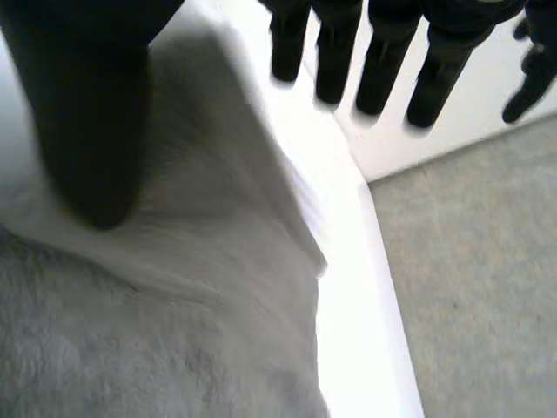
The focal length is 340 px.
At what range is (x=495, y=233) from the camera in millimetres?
659

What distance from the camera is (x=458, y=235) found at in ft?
2.282

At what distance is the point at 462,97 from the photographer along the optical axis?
0.708 m

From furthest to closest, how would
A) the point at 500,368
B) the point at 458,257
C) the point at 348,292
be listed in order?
the point at 458,257 > the point at 500,368 > the point at 348,292

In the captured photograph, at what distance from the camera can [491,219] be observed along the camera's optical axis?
0.679 m

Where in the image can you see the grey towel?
(175,331)

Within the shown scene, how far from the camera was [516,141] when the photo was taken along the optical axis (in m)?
0.750

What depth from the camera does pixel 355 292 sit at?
442mm

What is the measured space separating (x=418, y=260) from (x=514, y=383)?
25.8cm

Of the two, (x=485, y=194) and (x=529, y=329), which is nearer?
(x=529, y=329)

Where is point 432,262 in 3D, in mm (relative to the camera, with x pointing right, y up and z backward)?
(318, -115, -693)

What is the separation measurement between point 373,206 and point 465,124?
27.0 cm

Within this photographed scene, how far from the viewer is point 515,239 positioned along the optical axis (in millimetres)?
633

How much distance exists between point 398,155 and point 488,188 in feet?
0.669

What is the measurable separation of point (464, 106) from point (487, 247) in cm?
30.0

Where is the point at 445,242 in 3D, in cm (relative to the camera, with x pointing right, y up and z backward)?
(34.9, -7.5, -70.2)

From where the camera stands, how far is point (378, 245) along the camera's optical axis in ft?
2.337

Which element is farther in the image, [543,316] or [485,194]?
[485,194]
